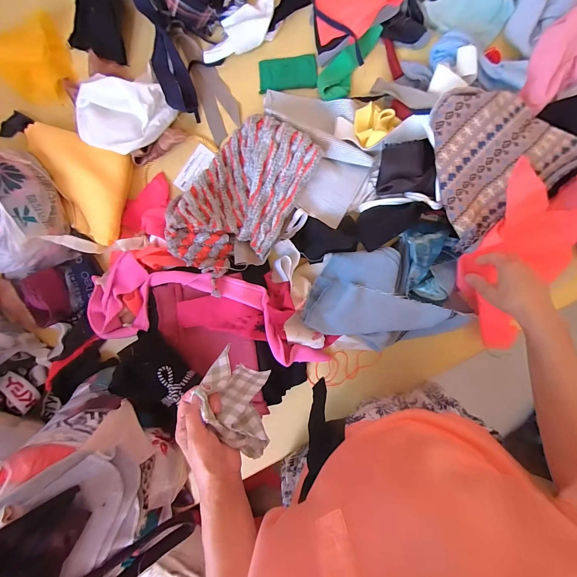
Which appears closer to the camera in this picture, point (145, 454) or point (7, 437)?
point (145, 454)

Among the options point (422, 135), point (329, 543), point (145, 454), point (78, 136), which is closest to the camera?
point (329, 543)

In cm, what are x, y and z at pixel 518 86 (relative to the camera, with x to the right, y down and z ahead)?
(34.8, -30.6, 43.1)

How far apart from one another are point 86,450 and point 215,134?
0.53 m

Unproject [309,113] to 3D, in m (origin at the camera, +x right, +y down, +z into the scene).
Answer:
(0.037, -0.304, 0.496)

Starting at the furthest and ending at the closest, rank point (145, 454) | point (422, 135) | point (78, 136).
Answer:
point (78, 136) → point (422, 135) → point (145, 454)

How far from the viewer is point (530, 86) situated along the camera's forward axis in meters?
0.44

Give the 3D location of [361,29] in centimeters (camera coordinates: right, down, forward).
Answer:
(11.5, -40.9, 45.0)

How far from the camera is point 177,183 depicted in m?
0.54

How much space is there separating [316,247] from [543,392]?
0.35 meters

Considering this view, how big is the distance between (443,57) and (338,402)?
63.5 cm

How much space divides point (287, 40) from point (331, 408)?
0.68 m

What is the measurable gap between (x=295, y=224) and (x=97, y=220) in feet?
1.17

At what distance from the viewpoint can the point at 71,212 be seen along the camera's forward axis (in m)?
0.54

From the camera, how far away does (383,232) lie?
1.579 ft

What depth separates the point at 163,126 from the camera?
1.634ft

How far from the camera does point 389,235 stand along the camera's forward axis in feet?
1.57

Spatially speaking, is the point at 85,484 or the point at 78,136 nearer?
the point at 85,484

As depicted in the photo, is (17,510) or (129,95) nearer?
(17,510)

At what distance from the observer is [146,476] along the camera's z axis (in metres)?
0.40

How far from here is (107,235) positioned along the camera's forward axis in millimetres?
511

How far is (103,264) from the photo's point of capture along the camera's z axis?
22.58 inches

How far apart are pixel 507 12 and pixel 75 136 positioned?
751 mm
